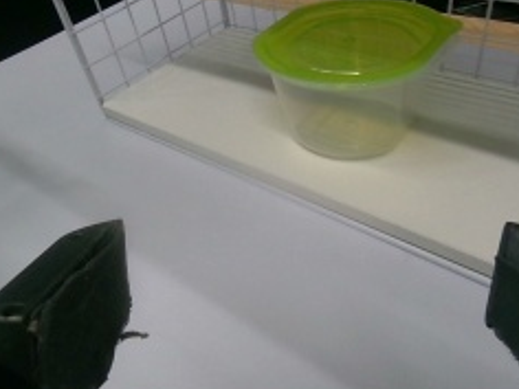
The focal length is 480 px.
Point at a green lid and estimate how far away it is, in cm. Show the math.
Pixel: (350, 69)
Edges: (256, 41), (447, 41)
Size in the image = 447 - 256 = 191 px
Real size: about 10.5 cm
Distance = focal length * real size / size in the image = 480 * 10.5 / 191 = 26.4 cm
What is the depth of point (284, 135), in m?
0.32
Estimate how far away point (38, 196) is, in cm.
33.1
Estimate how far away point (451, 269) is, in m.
0.24
